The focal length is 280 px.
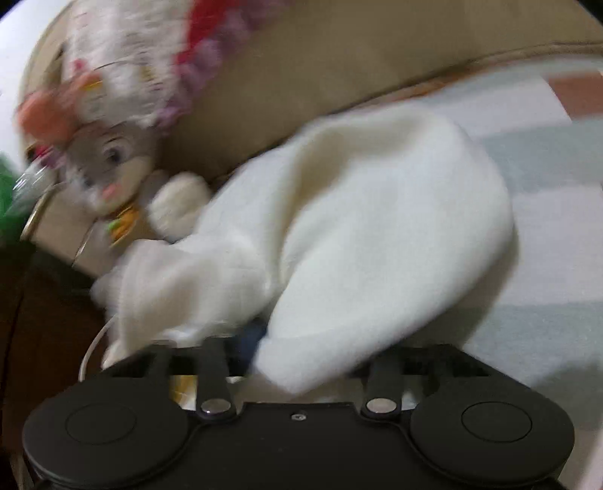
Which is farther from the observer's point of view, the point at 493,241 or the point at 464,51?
the point at 464,51

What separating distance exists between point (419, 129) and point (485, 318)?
10.0 cm

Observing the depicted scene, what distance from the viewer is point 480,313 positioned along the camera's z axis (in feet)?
0.397

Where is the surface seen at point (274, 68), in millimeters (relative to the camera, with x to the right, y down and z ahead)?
(-29, -253, 305)

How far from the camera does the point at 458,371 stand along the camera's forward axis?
73mm

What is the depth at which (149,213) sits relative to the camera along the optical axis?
0.424 meters

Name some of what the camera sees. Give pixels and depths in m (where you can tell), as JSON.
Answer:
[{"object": "garment", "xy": [377, 225], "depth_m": 0.105}, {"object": "rug", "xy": [546, 188]}]

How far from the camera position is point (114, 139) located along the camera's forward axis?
15.02 inches

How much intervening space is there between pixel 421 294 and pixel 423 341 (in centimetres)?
5.5

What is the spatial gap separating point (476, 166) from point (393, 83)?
25.4 centimetres

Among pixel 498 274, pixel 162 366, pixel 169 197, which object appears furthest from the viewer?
pixel 169 197

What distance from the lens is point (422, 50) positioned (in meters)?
0.219

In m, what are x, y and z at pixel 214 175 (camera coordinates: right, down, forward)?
(-0.181, -0.187, 0.574)

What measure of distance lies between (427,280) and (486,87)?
0.237m

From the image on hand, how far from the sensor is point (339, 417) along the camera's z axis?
55 millimetres

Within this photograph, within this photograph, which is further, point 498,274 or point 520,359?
point 498,274

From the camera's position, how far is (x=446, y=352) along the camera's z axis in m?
0.080

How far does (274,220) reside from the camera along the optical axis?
130 millimetres
